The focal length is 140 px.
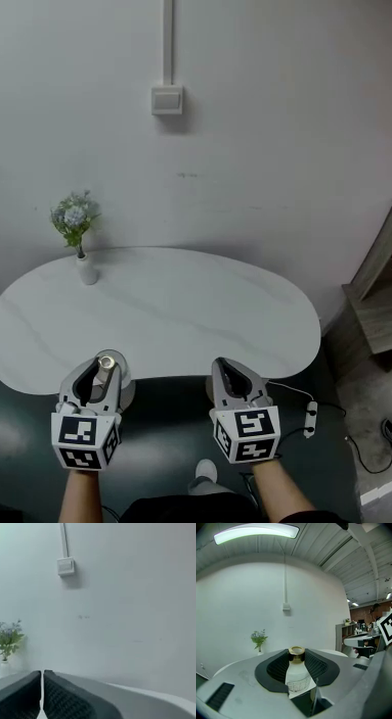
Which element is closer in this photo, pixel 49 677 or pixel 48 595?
pixel 49 677

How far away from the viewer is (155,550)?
66.8cm

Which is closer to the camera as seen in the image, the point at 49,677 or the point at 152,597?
the point at 49,677

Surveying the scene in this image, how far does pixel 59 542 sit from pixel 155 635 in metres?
0.675

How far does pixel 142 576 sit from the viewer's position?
676 mm

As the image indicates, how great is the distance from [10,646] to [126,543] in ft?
2.550

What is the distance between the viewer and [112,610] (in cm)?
68.4

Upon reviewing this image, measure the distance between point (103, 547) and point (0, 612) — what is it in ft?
2.293

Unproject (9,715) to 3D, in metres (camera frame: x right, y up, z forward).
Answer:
(-0.047, -0.060, 0.065)

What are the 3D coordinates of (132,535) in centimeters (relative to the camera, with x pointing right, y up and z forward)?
(19.9, 42.2, 66.5)

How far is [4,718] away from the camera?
0.060 meters

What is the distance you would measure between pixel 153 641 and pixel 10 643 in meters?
0.670

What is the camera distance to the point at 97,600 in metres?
0.682

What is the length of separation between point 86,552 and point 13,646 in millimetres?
635

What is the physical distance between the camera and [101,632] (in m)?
0.689

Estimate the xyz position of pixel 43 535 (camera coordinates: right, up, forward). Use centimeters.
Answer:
(-28.1, 49.4, 66.1)

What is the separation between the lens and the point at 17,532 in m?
0.659

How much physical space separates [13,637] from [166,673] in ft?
2.470

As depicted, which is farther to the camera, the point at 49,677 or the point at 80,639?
the point at 80,639

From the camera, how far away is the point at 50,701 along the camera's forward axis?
9.8 cm

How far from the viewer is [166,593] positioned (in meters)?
0.678
